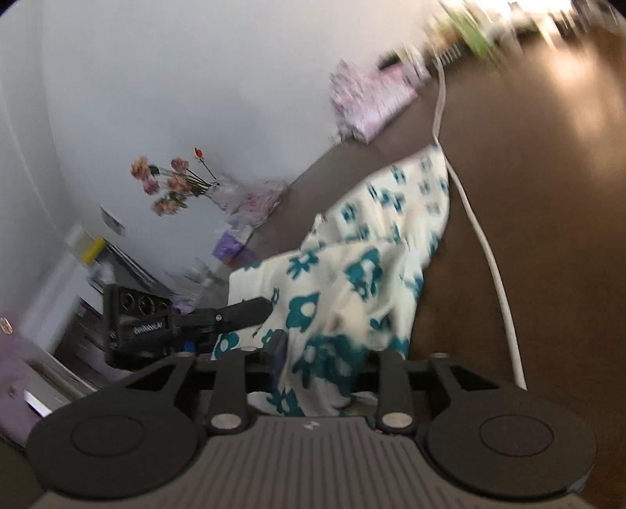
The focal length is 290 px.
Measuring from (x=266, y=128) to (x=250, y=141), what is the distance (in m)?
0.10

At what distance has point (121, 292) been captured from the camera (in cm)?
24.7

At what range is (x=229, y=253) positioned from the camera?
0.99 meters

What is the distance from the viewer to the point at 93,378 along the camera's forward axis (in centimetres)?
340.9

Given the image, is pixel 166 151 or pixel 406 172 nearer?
pixel 406 172

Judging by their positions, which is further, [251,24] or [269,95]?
[269,95]

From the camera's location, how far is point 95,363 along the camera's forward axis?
3473mm

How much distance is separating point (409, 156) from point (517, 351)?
0.29 m

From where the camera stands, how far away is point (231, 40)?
65.4 centimetres

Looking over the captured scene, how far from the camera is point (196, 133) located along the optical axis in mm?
1012

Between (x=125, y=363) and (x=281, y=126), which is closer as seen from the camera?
(x=125, y=363)

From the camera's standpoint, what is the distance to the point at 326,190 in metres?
0.55

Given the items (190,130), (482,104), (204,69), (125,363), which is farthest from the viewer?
(190,130)

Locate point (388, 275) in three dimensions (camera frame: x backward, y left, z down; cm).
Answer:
(-15.0, -3.9, 0.4)

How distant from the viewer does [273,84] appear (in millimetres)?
757

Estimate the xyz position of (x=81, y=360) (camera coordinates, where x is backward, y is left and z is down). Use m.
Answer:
(-3.355, 3.690, 1.464)

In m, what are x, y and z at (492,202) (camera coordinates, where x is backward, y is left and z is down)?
(-0.169, -0.121, -0.044)

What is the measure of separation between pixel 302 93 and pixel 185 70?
0.45 metres

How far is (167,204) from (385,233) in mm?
1268

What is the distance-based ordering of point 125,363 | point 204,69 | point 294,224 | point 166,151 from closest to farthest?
point 125,363
point 294,224
point 204,69
point 166,151

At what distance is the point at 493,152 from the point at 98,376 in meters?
5.19

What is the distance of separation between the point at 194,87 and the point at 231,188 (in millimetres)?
456

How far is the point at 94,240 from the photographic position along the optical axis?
2.93 m
